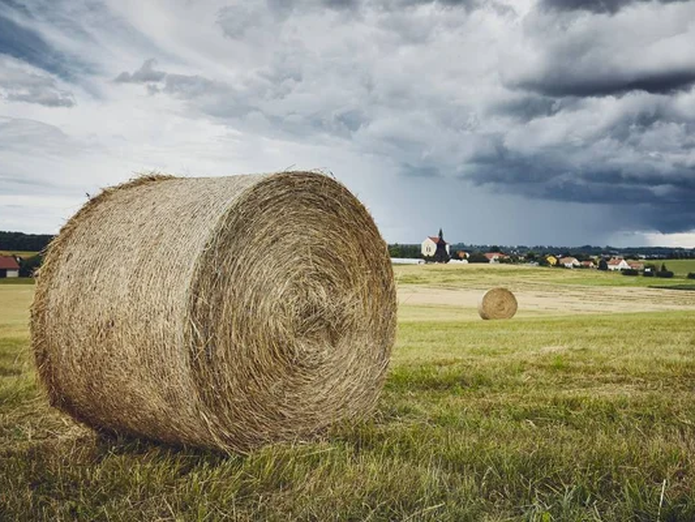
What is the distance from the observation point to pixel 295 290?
19.0ft

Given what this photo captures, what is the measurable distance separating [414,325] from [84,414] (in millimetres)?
14568

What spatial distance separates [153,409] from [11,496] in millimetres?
1292

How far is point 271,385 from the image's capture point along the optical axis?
5444 mm

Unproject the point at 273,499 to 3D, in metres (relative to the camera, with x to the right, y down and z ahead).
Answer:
(-0.42, 1.35, 3.68)

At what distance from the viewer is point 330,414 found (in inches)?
235

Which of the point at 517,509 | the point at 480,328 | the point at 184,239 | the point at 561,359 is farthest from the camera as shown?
the point at 480,328

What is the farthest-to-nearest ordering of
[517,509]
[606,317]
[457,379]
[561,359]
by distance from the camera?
[606,317] → [561,359] → [457,379] → [517,509]

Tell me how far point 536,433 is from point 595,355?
5.27m

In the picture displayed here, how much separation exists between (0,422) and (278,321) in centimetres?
257

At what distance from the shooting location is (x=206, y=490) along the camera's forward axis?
389cm

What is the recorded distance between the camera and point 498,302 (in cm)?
2548

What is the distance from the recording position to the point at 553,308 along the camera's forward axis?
31.5 m

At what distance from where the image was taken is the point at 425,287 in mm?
45640

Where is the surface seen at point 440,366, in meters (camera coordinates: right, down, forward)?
(1.26, 1.43, 8.82)

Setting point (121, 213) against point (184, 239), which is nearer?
point (184, 239)

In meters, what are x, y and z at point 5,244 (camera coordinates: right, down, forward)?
(-17.35, -0.83, 33.20)

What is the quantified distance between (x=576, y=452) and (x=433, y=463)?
1006 mm

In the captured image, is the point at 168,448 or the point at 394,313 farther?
the point at 394,313

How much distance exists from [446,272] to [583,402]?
173ft

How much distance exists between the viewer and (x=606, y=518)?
3.38 meters

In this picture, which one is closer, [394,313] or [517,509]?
[517,509]

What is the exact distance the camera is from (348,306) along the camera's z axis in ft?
20.8
